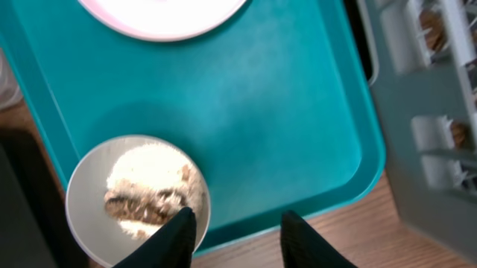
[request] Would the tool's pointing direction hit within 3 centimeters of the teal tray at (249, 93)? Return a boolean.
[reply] True
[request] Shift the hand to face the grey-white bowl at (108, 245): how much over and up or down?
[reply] It needs 11.8 centimeters to the left and 11.3 centimeters down.
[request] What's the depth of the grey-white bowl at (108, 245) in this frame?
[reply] 21.7 centimeters, roughly.
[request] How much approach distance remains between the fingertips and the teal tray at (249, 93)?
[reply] 15.6 centimeters in the pointing direction.
